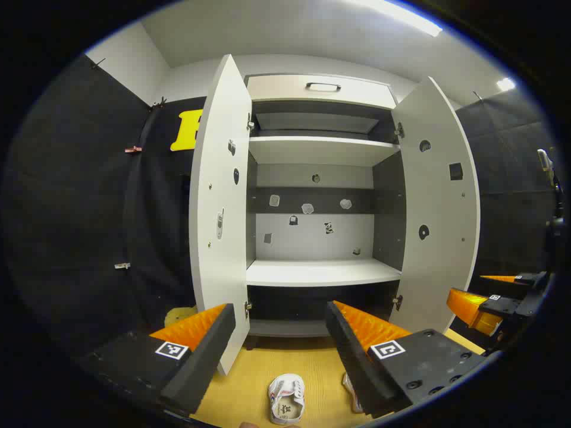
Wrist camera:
> Which lies at a shorter distance from the camera: the handle at (323, 84) or pixel (174, 152)?
handle at (323, 84)
> Checking: how far is pixel (235, 231) from the white shoe cabinet at (321, 272) (centimeters)? Just the number.
31.1
> Which one's nearer, pixel (235, 231) or pixel (263, 110)?
pixel (235, 231)
> Which is farther away in this picture, the white shoe cabinet at (321, 272) or pixel (340, 205)?
pixel (340, 205)
> depth from camera for pixel (273, 344)
Answer in centimeters. Just the number.
51.6
> Report the depth value at pixel (296, 351). Answer in centimeters. Just the number.
47.9
> How far from the camera would you say pixel (398, 189) is (centimeters)? Just the number.
54.3
> Judging from the image, how far is the handle at (323, 84) from pixel (296, 351) (centimeters)? Just the number.
103.6
